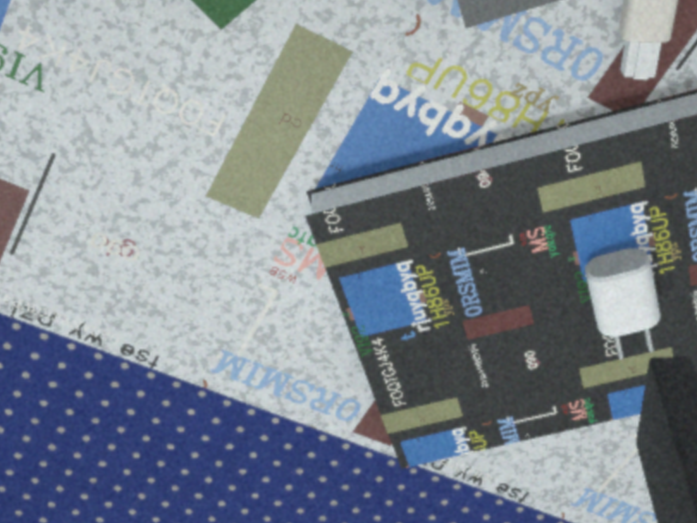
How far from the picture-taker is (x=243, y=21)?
412mm

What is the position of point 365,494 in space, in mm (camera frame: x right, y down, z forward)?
(22, 298, 1417)

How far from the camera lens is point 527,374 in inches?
19.07

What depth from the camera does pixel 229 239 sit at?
0.467 metres

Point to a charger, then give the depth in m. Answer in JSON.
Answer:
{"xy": [623, 295], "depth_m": 0.439}

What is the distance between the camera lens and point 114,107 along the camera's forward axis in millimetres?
432

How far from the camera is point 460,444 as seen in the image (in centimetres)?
50.8

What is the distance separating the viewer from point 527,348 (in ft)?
1.562

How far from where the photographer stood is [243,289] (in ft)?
1.578

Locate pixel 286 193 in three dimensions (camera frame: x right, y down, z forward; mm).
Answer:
(-25, -28, 454)

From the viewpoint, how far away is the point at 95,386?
130.8 cm

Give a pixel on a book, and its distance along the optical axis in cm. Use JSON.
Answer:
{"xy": [524, 233], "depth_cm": 44.3}

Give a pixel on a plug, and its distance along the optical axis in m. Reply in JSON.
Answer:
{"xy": [649, 2], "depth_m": 0.397}
